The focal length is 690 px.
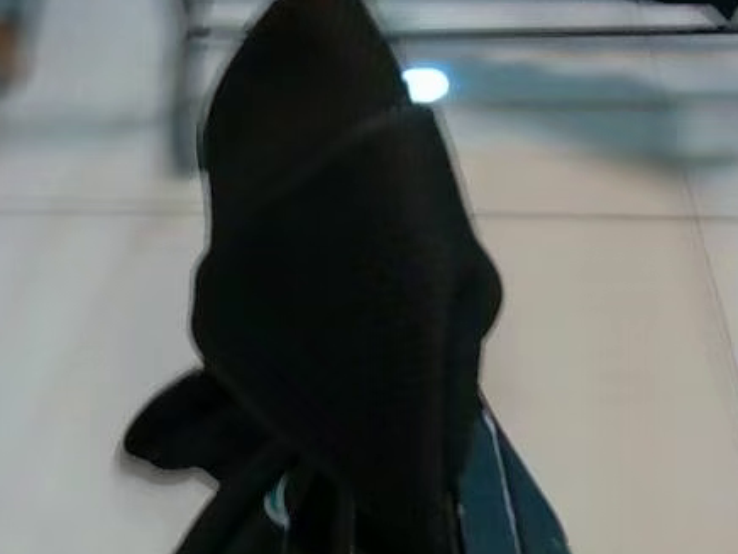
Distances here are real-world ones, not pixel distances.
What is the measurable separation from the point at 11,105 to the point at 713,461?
1.02 meters

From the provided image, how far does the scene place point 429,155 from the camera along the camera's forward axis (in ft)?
0.23

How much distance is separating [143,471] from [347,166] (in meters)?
0.73

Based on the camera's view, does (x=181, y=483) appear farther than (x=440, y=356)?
Yes

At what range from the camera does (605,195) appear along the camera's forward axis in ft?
3.11

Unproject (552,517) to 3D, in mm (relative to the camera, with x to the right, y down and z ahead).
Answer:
(20, 27, 75)

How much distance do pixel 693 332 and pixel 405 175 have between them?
0.89 m

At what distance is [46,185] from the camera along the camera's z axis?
892 millimetres

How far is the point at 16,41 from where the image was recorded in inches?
36.62

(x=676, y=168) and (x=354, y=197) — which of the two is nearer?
(x=354, y=197)

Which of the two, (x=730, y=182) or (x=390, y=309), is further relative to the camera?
(x=730, y=182)

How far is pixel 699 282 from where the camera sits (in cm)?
89.2

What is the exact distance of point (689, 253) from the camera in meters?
0.91

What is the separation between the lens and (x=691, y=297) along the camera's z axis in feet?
2.89

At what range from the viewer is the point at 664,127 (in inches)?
40.27

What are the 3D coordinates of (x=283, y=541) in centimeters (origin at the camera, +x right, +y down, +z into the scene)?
(-0.9, 2.8, 7.2)

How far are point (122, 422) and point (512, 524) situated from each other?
0.75 m

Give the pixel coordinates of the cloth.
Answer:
(334, 285)
